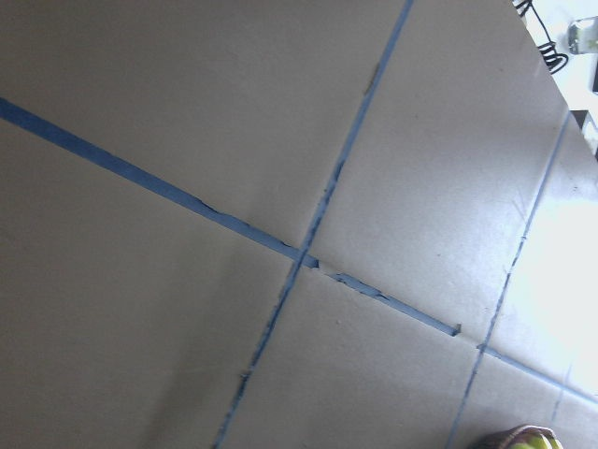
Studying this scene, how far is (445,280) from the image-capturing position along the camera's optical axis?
22.51 inches

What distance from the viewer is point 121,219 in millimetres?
290

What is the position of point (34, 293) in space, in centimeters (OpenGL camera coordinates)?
(-16.1, -4.0, -26.3)

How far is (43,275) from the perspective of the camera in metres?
0.265

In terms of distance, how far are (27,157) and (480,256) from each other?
0.568m

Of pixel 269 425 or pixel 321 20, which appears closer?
pixel 321 20

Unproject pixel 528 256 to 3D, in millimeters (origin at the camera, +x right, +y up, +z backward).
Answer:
(383, -50, -726)

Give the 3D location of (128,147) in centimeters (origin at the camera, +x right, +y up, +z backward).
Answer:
(-11.2, 5.2, -28.6)

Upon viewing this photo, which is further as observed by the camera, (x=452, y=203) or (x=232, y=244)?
(x=452, y=203)

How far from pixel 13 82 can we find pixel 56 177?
0.056 m

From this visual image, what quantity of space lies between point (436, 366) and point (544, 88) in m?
0.451

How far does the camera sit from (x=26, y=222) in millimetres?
255

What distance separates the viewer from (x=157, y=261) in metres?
0.311

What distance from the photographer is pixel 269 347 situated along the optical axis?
39.4 cm

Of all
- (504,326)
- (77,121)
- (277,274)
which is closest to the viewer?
(77,121)

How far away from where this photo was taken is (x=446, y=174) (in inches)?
20.98

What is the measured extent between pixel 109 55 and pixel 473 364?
0.640m

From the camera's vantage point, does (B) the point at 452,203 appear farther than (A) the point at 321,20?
Yes

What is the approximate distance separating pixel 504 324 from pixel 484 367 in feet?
0.254

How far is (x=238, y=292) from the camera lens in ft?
1.186

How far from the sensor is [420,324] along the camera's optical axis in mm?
552

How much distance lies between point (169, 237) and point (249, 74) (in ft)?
0.454

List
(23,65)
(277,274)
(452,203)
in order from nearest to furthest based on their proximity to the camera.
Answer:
(23,65) → (277,274) → (452,203)
